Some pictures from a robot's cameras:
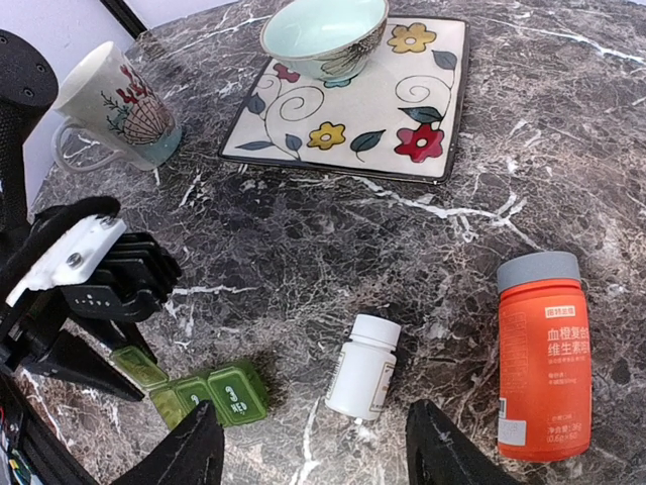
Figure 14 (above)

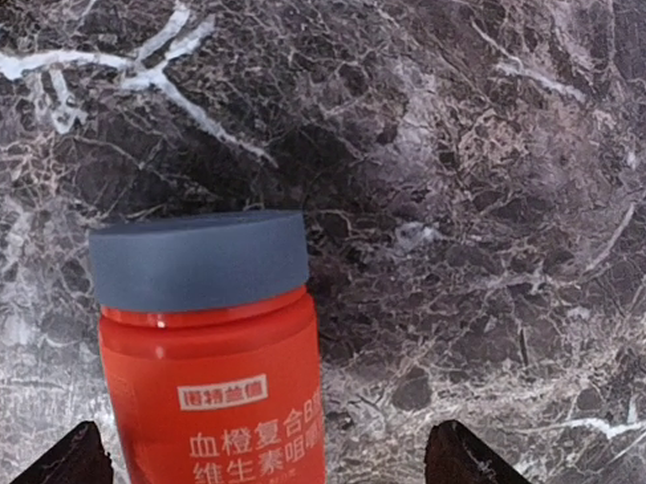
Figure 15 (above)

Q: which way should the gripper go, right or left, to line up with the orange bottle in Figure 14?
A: right
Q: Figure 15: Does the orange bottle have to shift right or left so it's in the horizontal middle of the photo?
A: right
